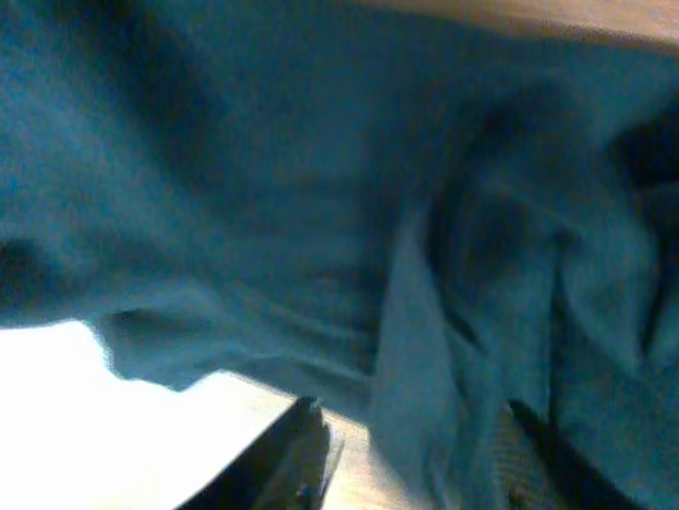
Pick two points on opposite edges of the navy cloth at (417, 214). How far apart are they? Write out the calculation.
True span ~ 14.3 cm
Opposite edges: (377, 444), (451, 22)
Span in the image = sqrt((451 - 377)**2 + (444 - 22)**2) = 428 px
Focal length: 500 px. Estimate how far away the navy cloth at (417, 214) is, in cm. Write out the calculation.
Depth = focal length * true span / span in the image = 500 * 14.3 / 428 = 16.7 cm
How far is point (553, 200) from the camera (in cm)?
13.9
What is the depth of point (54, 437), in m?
0.280
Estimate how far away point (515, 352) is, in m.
0.155
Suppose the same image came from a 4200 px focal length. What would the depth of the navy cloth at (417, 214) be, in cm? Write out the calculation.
Depth = focal length * true span / span in the image = 4200 * 14.3 / 428 = 140.3 cm
